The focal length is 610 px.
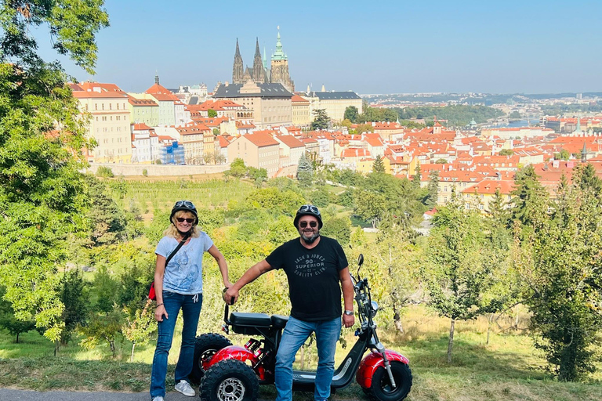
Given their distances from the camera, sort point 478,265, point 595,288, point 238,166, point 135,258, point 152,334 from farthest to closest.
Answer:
1. point 238,166
2. point 135,258
3. point 152,334
4. point 478,265
5. point 595,288

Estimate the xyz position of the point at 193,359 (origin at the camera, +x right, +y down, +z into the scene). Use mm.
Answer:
(-947, 1395, 5371)

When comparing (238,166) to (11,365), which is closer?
(11,365)

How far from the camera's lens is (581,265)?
11.9 m

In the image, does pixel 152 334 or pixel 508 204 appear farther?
pixel 508 204

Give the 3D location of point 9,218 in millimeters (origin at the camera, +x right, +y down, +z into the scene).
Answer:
(-5052, 306, 10602)

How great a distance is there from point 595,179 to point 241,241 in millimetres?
38829

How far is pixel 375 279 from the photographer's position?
17109 mm

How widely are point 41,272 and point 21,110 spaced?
2.88 m

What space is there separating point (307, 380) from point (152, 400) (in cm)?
130

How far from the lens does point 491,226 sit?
46.9m

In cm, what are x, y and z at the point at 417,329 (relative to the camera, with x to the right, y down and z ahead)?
(407, 451, 2138)

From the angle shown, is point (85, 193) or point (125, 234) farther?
point (125, 234)

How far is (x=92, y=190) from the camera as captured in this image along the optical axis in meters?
44.1

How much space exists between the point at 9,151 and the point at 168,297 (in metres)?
6.54

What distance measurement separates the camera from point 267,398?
5.22 metres

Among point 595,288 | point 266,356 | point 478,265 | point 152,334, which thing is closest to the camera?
point 266,356

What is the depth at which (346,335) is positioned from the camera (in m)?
18.0

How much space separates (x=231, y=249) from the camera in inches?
1421

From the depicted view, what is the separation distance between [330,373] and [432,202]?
7641 centimetres

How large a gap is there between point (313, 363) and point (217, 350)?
9147mm

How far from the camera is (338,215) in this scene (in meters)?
64.8

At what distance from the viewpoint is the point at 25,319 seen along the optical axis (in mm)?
11055
